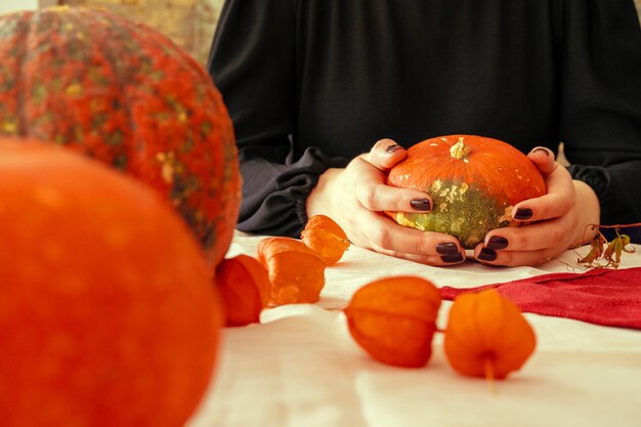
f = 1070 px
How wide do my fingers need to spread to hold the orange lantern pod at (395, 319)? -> 52 mm
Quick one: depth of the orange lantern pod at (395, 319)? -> 614 mm
